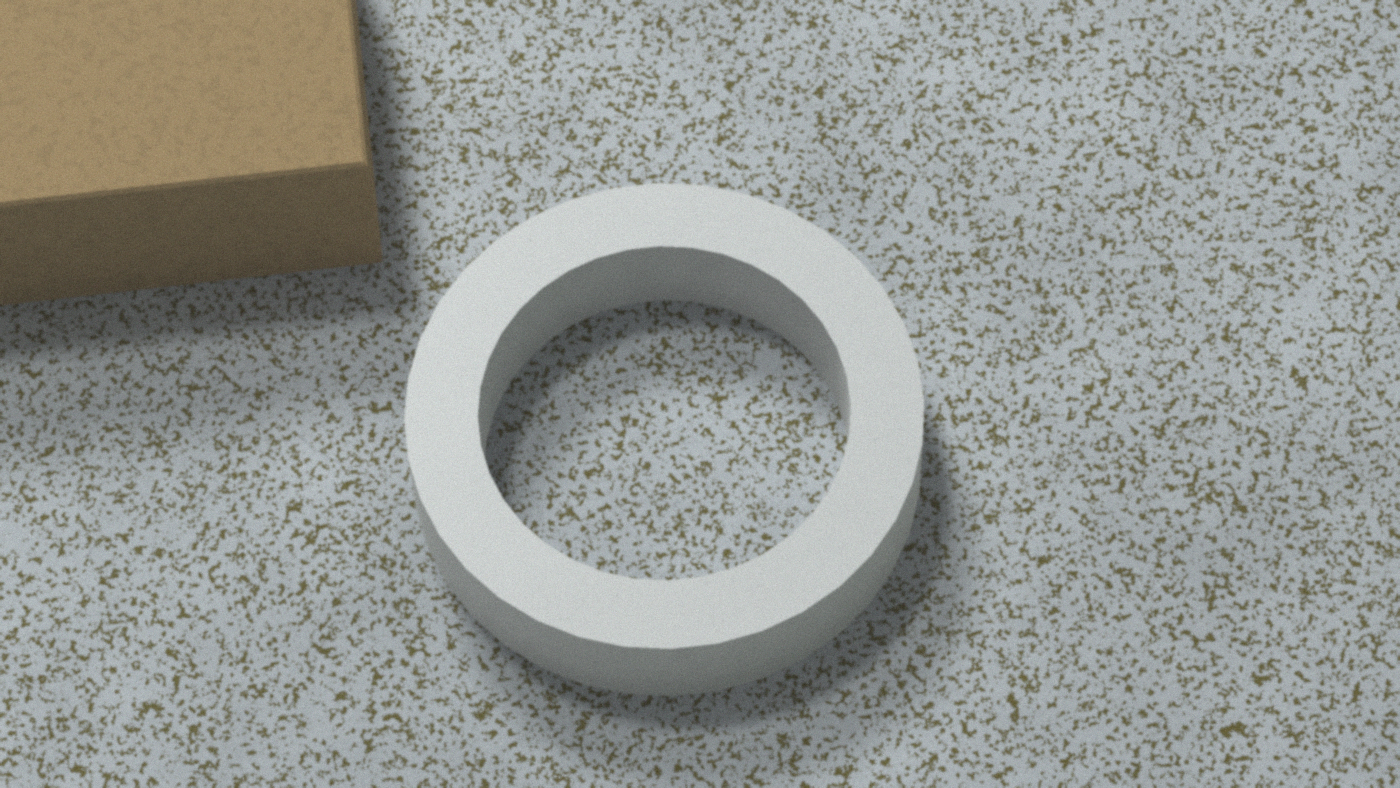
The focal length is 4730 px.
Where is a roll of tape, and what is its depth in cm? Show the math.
Position in the image: (648, 264)
Opposite edges: (410, 467), (923, 410)
Size in the image = sqrt((923 - 410)**2 + (467 - 410)**2) = 516 px
True size ~ 10.5 cm
Depth = focal length * true size / size in the image = 4730 * 10.5 / 516 = 96.2 cm
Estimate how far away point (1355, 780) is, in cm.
94.9
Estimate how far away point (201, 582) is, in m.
0.97
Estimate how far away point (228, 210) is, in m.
0.98
